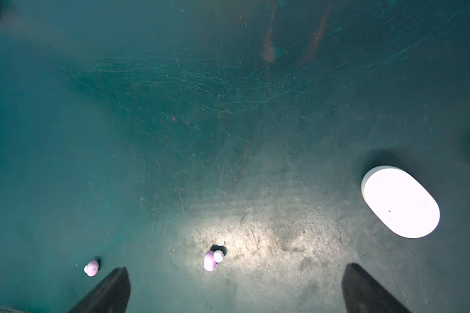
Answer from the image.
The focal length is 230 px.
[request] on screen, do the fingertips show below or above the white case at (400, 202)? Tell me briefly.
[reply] In the photo, the fingertips are below the white case at (400, 202).
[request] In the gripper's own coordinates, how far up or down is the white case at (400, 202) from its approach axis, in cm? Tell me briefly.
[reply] It's 3.5 cm down in the gripper's frame.
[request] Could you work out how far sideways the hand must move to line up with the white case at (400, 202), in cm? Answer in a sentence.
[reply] The sideways correction needed to align the end effector with the white case at (400, 202) is 14.2 cm right.
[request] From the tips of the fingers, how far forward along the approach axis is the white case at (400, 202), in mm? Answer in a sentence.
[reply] The gripper's remaining advance to be level with the white case at (400, 202) is 84 mm.
